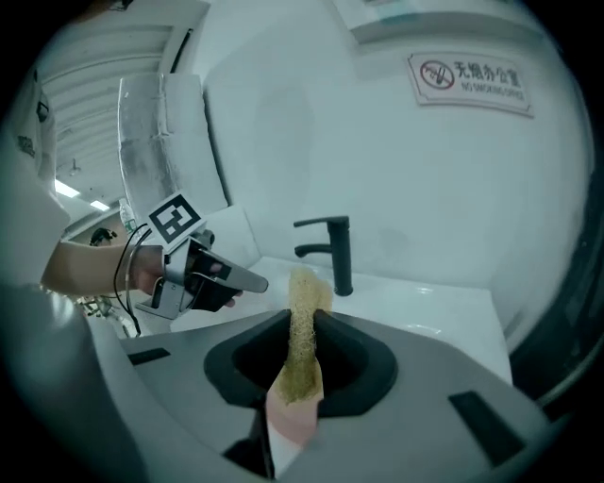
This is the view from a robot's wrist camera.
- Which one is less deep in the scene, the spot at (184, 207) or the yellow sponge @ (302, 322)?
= yellow sponge @ (302, 322)
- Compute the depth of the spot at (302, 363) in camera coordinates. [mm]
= 91
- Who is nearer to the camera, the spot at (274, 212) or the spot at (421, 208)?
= spot at (421, 208)
